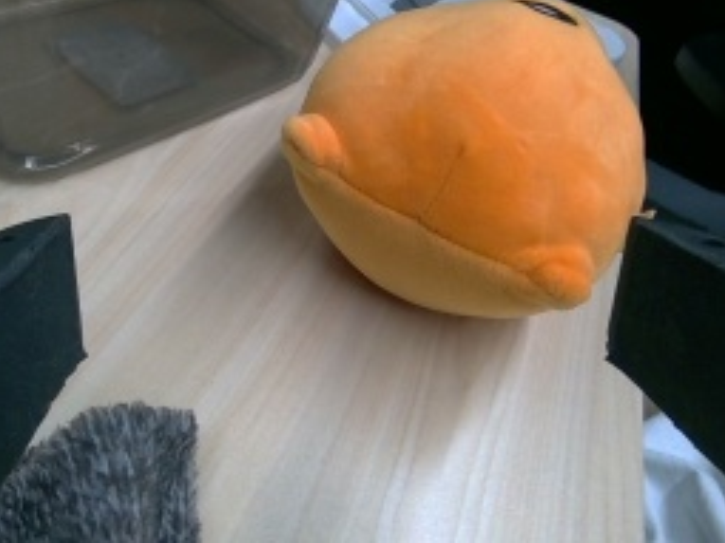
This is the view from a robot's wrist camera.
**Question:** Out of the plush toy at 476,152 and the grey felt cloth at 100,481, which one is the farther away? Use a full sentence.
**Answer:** Ranking the plush toy at 476,152 and the grey felt cloth at 100,481 by depth, the farther comes out as the plush toy.

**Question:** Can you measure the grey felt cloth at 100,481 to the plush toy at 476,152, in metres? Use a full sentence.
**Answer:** From the grey felt cloth at 100,481 to the plush toy at 476,152 it is 0.138 m.

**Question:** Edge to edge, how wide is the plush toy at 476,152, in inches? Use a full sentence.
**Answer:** For the plush toy at 476,152, the width is 4.7 in.

